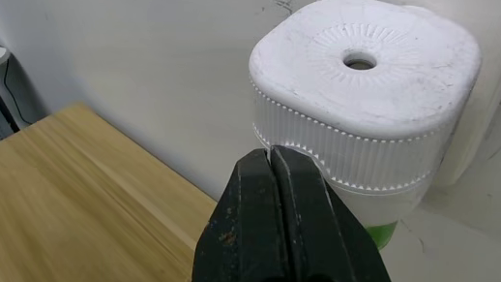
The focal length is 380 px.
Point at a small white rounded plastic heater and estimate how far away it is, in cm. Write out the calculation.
Location: (364, 81)
Opposite edges: (256, 47), (447, 143)
Size in pixels = sqrt((447 - 256)^2 + (143 - 47)^2) = 214 px
Actual size ≈ 5.6 cm
Distance = focal length * actual size / size in pixels = 380 * 5.6 / 214 = 9.9 cm
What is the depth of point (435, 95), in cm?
8.7
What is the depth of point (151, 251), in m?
0.343
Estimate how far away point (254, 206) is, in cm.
6.9
